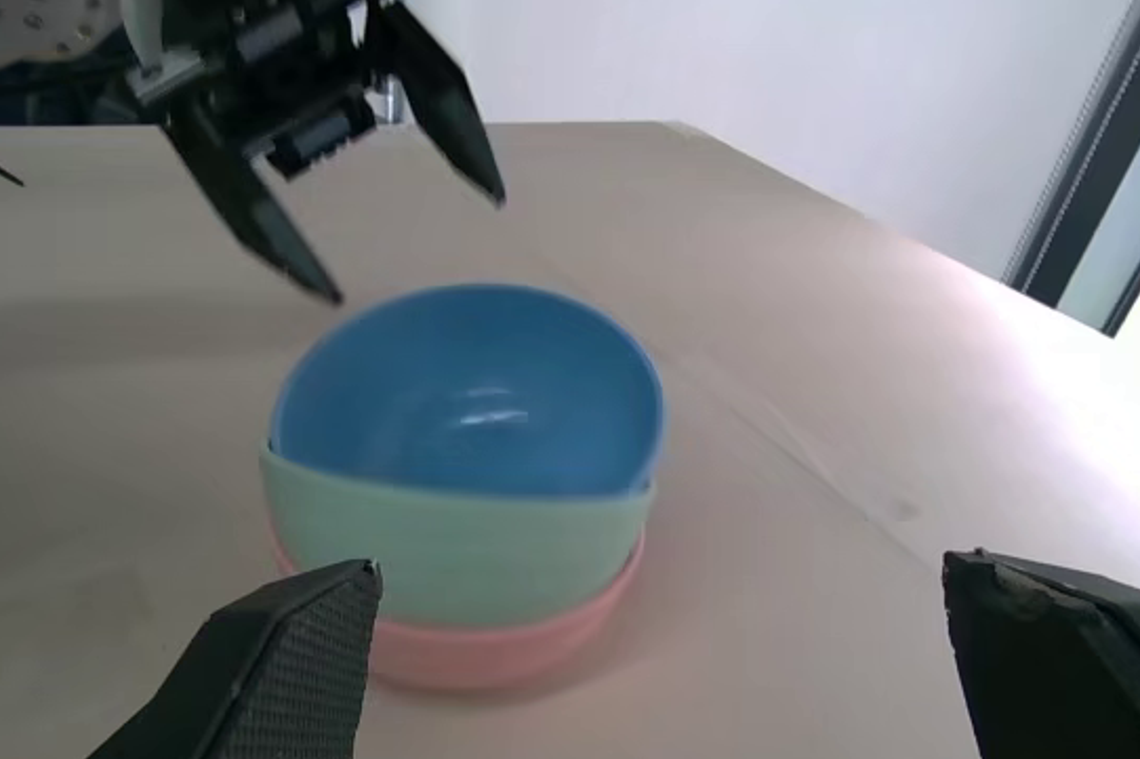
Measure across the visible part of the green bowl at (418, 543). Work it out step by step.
Real span ≈ 11.0 cm
Endpoints: (274, 528), (621, 566)
Span in pixels = sqrt((621 - 274)^2 + (566 - 528)^2) = 349 px
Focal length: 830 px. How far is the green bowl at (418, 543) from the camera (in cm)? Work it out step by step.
Depth = focal length * real span / span in pixels = 830 * 11.0 / 349 = 26.2 cm
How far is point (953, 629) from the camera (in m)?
0.097
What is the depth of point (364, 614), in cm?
9.5
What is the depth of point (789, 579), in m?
0.355
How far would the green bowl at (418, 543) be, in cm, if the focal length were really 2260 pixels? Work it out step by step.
Depth = focal length * real span / span in pixels = 2260 * 11.0 / 349 = 71.2 cm
